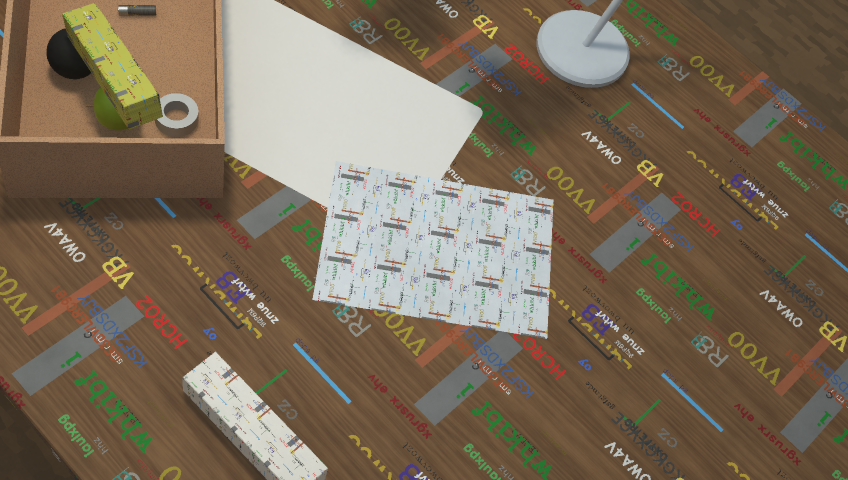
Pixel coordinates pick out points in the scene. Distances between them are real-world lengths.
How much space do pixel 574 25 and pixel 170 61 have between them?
0.587m

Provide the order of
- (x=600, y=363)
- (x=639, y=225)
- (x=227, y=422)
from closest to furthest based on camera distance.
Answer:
(x=227, y=422) → (x=600, y=363) → (x=639, y=225)

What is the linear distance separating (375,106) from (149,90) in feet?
1.117

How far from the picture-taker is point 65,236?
1.392 meters

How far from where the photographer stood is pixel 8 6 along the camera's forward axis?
140.3cm

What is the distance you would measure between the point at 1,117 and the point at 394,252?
0.497 meters

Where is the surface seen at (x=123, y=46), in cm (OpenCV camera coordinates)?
(-36.6, -23.6, 139.4)

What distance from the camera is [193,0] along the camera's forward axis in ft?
5.273

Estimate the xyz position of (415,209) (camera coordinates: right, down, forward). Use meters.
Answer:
(-0.011, -0.040, 1.497)

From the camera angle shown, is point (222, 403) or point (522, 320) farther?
point (522, 320)

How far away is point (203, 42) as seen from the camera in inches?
61.92

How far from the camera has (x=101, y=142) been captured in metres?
1.327

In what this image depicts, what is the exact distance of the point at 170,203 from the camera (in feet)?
4.724

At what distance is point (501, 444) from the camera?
4.432 ft

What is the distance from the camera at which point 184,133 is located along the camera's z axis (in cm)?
148.6

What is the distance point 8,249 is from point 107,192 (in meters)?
0.135

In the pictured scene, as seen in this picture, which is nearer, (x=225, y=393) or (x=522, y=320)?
(x=225, y=393)
